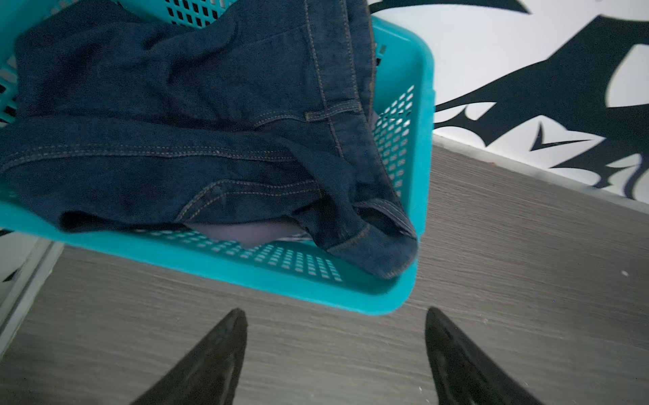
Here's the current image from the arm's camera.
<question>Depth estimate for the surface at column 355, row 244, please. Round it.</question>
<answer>The camera is 15 cm from the surface at column 355, row 244.</answer>
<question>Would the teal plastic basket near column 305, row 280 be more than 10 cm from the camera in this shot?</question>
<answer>Yes</answer>
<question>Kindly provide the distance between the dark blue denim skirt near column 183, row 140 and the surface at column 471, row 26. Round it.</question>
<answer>I'd say 30 cm.</answer>
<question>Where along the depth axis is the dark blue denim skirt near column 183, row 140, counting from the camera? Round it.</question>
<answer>About 19 cm.</answer>
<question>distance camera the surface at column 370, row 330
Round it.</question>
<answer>Looks like 25 cm.</answer>
